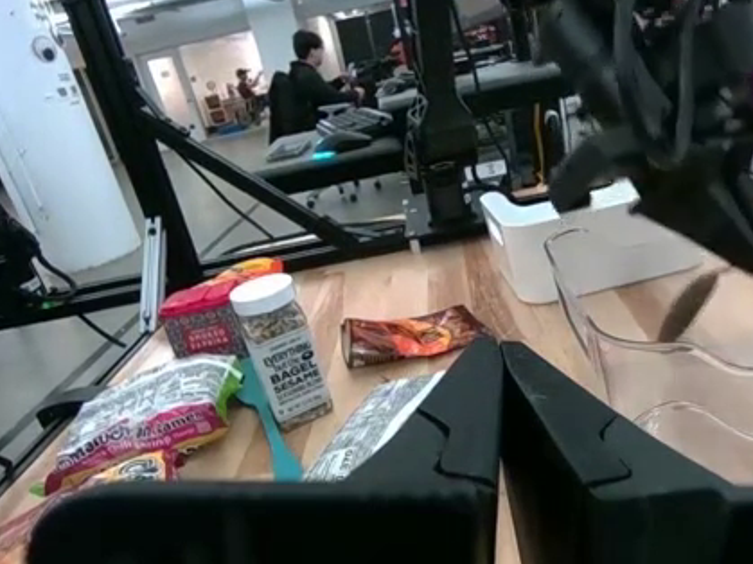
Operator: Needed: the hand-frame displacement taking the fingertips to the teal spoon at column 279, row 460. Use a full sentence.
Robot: The arm brings its fingertips to the teal spoon at column 279, row 460 by translating the gripper 126 millimeters to the left, 210 millimeters down and 231 millimeters forward.
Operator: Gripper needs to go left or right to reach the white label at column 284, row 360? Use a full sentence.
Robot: To center on the white label at column 284, row 360, the arm must translate left.
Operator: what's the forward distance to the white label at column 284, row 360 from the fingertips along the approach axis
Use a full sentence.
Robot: Projected onto the approach axis, the distance from the fingertips to the white label at column 284, row 360 comes to 276 millimeters.
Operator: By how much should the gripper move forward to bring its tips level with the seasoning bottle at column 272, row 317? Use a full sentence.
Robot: The forward distance from the fingertips along the gripper's pointing direction to the seasoning bottle at column 272, row 317 is 272 millimeters.
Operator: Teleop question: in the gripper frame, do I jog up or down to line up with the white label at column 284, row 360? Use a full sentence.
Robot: In the gripper's own frame, pointing straight at the white label at column 284, row 360 requires the gripper to move down.
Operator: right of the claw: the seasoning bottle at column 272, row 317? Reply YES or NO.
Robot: NO.
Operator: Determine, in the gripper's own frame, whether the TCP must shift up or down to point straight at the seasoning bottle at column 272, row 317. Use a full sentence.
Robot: For pointing at the seasoning bottle at column 272, row 317, the required vertical shift in the gripper's own frame is down.
